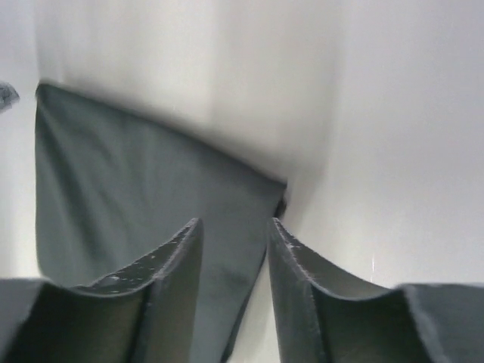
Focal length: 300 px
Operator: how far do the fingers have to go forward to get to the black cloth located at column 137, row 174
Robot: ~9.6 cm
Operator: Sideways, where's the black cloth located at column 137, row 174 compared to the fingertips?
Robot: 8.9 cm left
